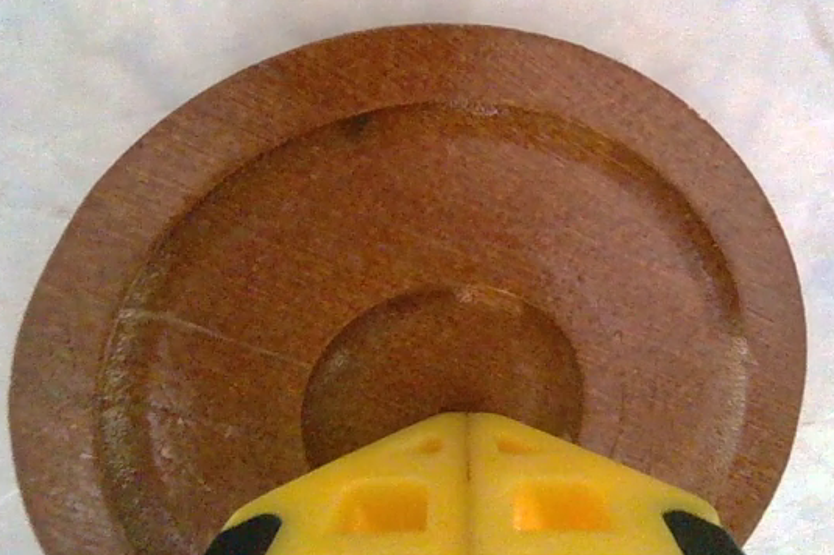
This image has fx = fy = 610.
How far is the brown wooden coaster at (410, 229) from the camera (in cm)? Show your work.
True size ≈ 10.3 cm
Opposite edges: (22, 328), (793, 265)
Size in pixels = √((793 − 22)² + (328 − 265)²) = 774 px
Distance = focal length × true size ÷ size in pixels = 610 × 10.3 ÷ 774 = 8.1 cm
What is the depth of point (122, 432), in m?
0.081
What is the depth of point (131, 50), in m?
0.075
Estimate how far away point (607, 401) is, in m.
0.090
